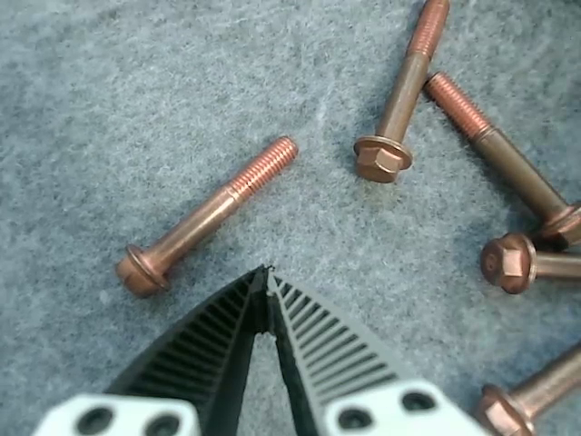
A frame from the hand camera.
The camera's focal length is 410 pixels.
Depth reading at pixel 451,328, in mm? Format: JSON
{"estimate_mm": 139}

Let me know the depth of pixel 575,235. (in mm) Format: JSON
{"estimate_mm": 129}

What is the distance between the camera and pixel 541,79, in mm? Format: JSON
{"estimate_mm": 151}

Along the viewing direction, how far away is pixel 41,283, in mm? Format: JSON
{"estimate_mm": 147}

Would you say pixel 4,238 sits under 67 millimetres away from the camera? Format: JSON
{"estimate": false}

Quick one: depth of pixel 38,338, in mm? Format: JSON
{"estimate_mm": 144}

